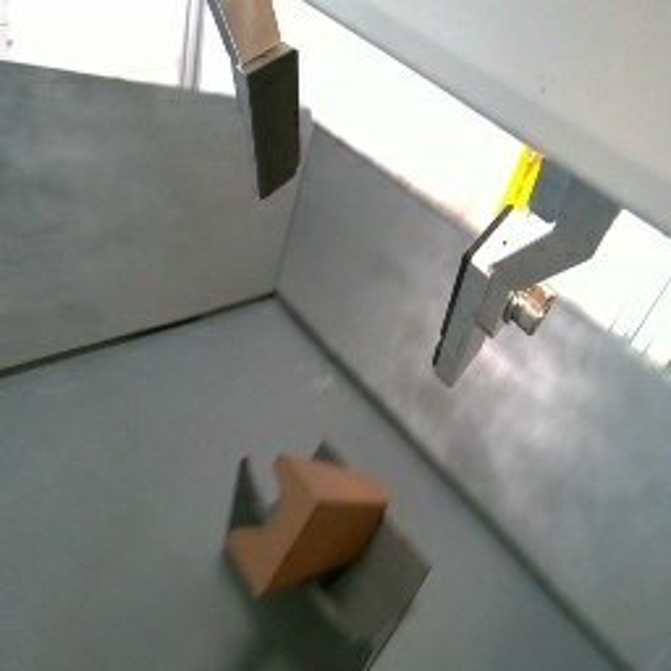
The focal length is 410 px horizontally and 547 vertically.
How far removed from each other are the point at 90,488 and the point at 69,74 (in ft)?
1.009

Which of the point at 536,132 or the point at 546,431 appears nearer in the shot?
the point at 536,132

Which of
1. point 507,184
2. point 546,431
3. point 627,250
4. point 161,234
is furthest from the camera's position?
point 507,184

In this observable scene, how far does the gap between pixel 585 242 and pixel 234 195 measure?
1.611 feet

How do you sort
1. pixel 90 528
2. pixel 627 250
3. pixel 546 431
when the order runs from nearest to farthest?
pixel 90 528 < pixel 546 431 < pixel 627 250

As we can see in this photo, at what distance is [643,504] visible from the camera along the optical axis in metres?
0.380

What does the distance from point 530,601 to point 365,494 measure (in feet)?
0.672

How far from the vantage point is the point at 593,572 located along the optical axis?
0.374m

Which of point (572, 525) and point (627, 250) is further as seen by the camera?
point (627, 250)

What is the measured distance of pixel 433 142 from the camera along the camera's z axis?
23.58 inches

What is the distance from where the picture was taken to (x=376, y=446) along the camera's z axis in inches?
17.37

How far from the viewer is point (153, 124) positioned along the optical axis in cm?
45.9

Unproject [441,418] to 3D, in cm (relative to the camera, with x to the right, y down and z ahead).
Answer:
(12.6, 6.6, 45.2)

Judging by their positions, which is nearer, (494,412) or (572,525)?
(572,525)

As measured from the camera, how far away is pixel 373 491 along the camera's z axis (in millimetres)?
312

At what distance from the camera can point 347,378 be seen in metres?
0.502

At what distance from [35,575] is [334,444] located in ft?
0.837

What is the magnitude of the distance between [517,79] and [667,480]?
0.448 metres

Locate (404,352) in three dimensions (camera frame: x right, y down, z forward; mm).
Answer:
(91, 13, 486)

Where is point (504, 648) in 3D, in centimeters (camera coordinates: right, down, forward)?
(14.4, 19.0, 33.2)

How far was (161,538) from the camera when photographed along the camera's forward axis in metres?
0.305

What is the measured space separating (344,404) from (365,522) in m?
0.178

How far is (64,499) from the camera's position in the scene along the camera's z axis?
301mm
